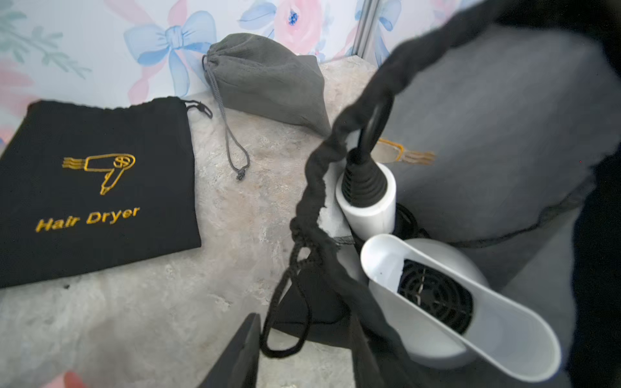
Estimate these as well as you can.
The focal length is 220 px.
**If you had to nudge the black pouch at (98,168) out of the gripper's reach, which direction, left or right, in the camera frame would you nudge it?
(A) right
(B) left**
B

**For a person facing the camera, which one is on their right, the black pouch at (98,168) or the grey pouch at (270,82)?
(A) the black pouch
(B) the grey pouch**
A

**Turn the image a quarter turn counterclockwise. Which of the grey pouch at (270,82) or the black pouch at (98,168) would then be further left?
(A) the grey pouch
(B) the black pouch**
A

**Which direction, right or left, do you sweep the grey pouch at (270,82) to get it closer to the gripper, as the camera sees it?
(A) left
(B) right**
B

